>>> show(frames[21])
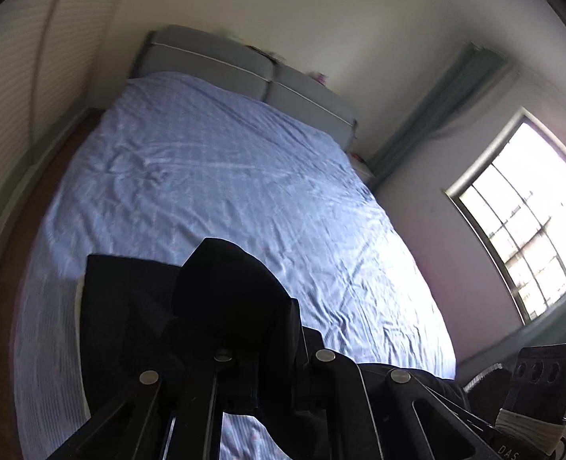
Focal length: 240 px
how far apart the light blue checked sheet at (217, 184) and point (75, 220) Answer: 0.47 m
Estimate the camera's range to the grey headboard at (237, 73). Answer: 1.41 m
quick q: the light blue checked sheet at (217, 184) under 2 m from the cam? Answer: Yes
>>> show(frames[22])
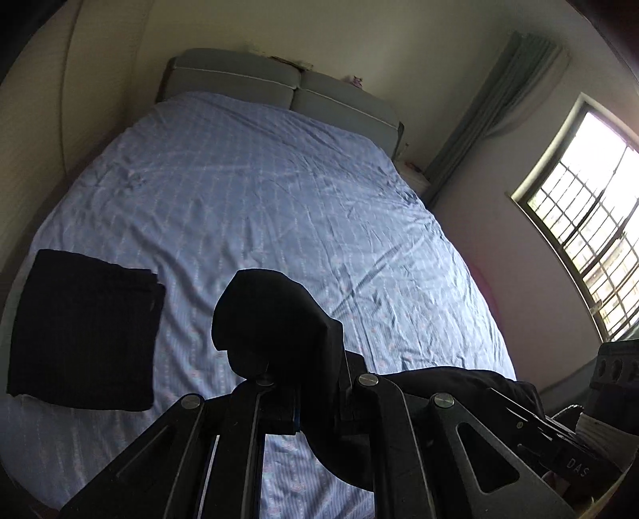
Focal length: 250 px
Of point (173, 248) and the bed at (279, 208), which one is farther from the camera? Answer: The bed at (279, 208)
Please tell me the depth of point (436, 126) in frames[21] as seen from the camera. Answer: 1.91 m
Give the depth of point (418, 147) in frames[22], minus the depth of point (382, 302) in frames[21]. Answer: 1.20 m
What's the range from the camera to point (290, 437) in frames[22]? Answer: 0.36 m
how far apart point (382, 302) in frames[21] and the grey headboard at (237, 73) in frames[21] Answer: 1.61 m
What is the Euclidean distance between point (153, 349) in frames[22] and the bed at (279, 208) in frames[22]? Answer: 0.56 m
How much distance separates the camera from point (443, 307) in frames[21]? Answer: 1.72 m
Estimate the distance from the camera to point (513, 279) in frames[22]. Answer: 1.38 m
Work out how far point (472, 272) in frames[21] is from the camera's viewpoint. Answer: 1.57 m
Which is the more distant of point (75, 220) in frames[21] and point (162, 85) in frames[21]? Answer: Point (162, 85) in frames[21]
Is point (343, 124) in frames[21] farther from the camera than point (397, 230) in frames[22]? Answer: Yes
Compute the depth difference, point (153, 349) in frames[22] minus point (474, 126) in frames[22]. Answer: -1.24 m
